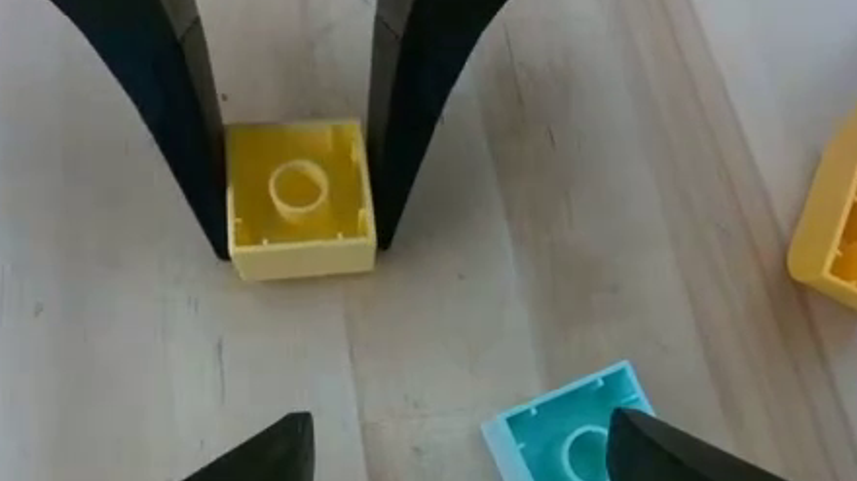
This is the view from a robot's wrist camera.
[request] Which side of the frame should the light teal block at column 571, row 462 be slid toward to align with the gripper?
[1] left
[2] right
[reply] [1] left
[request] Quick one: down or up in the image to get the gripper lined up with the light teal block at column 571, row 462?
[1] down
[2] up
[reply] [1] down
